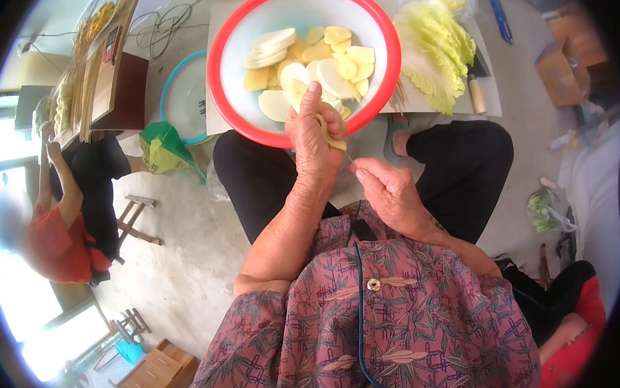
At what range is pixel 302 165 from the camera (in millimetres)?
256

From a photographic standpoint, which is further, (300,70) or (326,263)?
(300,70)

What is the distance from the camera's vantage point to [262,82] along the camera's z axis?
428mm

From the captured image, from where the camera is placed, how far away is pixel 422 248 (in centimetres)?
23.2

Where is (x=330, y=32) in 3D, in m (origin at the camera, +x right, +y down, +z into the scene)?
(0.046, -0.360, 0.378)

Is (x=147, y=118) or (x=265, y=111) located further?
(x=147, y=118)

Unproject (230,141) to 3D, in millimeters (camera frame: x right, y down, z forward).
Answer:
(-147, -96, 371)

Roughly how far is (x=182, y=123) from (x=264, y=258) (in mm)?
744

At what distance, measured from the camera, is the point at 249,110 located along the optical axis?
17.56 inches

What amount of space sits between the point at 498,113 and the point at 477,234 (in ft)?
1.035

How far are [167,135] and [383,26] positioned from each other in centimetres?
66.2

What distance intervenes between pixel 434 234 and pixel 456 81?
14.46 inches

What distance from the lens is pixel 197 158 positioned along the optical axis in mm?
837

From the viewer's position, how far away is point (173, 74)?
641 mm

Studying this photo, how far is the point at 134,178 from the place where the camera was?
0.922 metres

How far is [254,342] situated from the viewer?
16.2 centimetres

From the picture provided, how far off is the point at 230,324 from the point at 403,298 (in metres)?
0.187

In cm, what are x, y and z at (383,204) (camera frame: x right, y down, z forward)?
(8.5, 1.2, 23.8)

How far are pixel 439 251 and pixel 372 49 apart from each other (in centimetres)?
39.4

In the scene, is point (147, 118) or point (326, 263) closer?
point (326, 263)

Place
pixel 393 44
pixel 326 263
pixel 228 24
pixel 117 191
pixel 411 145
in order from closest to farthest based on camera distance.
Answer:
pixel 326 263 < pixel 393 44 < pixel 228 24 < pixel 411 145 < pixel 117 191

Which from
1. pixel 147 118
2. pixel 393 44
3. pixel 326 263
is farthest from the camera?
pixel 147 118

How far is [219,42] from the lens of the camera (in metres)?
0.341
